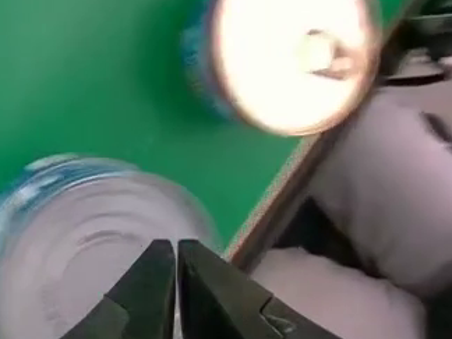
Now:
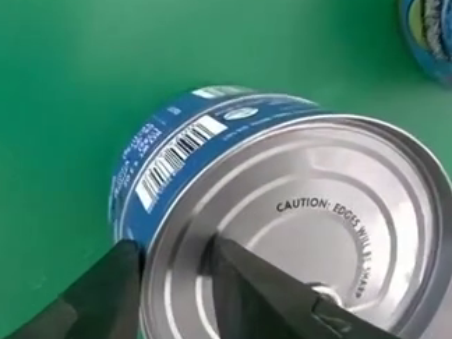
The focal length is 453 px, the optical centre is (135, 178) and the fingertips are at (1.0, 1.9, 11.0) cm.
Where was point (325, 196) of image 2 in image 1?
[114, 228]
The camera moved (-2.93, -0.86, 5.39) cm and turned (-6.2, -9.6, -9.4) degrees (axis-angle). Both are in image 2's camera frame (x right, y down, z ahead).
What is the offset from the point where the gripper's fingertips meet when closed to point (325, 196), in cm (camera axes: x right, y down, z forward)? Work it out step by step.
In image 1: (114, 228)
Lens distortion: small
Without the rotation = (114, 228) rotated by (6.2, 9.6, 9.4) degrees = (186, 181)
Shift in x = 186 - 325 = -139 px
Pixels from centre = 186 - 135 = 51 px
Depth = (focal length * move right - pixels from centre * move ahead) / shift = (453 * (-2.93) - 51 * 5.39) / (-139) = (-1327.29 - 274.89) / (-139) = -1602.18 / (-139) = 11.5 cm
Right of the camera = (x - centre x) * depth / focal length = (325 - 135) * 11.5 / 453 = 4.8 cm
Down from the camera = (y - centre y) * depth / focal length = (196 - 178) * 11.5 / 453 = 0.5 cm
From the fingertips = (right, down, depth) - fingertips = (4.8, 0.5, 11.5) - (1.0, 1.9, 11.0) = (3.8, -1.4, 0.5) cm
Would the fingertips close on that exact spot? maybe
